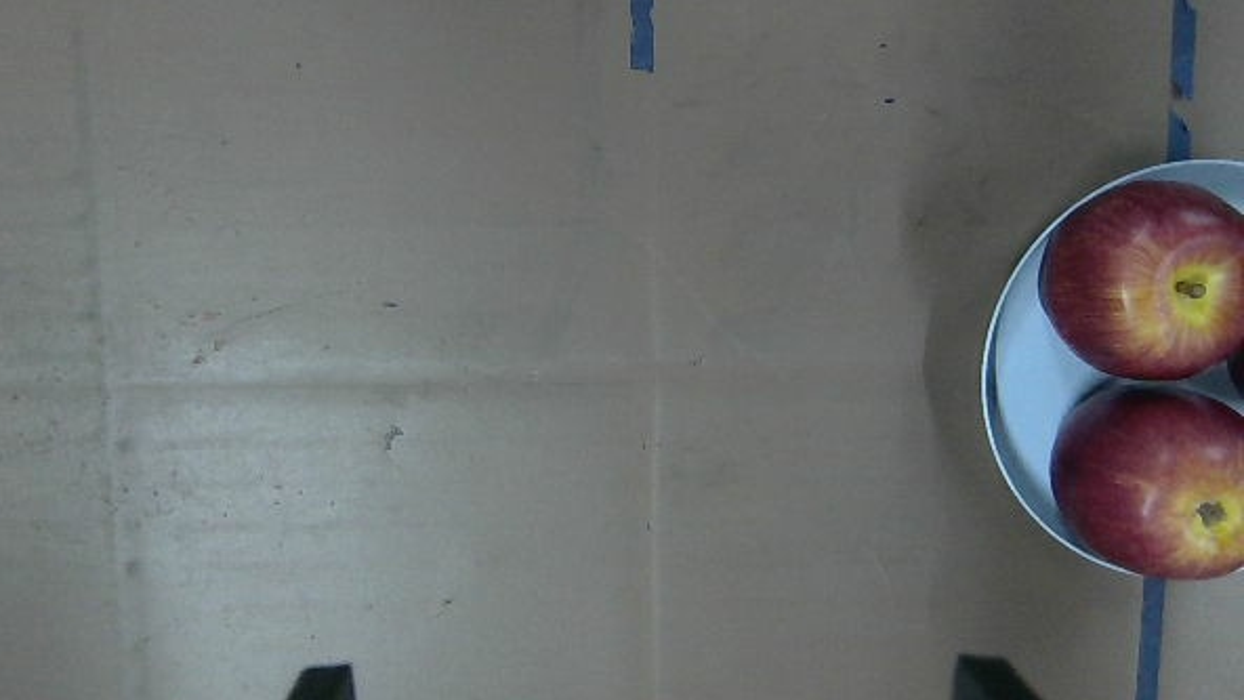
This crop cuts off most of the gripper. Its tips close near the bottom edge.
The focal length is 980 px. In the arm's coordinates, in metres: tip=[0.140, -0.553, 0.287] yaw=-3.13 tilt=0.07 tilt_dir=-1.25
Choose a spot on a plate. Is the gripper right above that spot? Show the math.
Plate: at (1037, 379)
Spot straight below the gripper: (617, 428)
Error right in the image ≈ 0.185 m
Error up in the image ≈ 0.020 m
Image right, in the arm's axes = (cos(yaw), sin(yaw)) = (cos(-3.13), sin(-3.13)) = (-1.000, -0.012)
Image up, in the arm's axes = (-sin(yaw), cos(yaw)) = (0.012, -1.000)
Move = error right × image right + error up × image up = 0.185 × (-1.000, -0.012) + 0.020 × (0.012, -1.000) = (-0.185, -0.022) m
New position = tip + move = (0.140, -0.553) + (-0.185, -0.022) = (-0.045, -0.575) m
Distance to move = √((-0.185)² + (-0.022)²) = 0.186 m
Lined up (within 0.02 m)? 0.186 ≥ 0.02, so no
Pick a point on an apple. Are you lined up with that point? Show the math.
Apple: at (1144, 263)
Spot straight below the gripper: (617, 428)
Error right in the image ≈ 0.197 m
Error up in the image ≈ 0.069 m
Image right, in the arm's axes = (cos(yaw), sin(yaw)) = (cos(-3.13), sin(-3.13)) = (-1.000, -0.012)
Image up, in the arm's axes = (-sin(yaw), cos(yaw)) = (0.012, -1.000)
Move = error right × image right + error up × image up = 0.197 × (-1.000, -0.012) + 0.069 × (0.012, -1.000) = (-0.196, -0.071) m
New position = tip + move = (0.140, -0.553) + (-0.196, -0.071) = (-0.056, -0.624) m
Distance to move = √((-0.196)² + (-0.071)²) = 0.208 m
Lined up (within 0.02 m)? 0.208 ≥ 0.02, so no
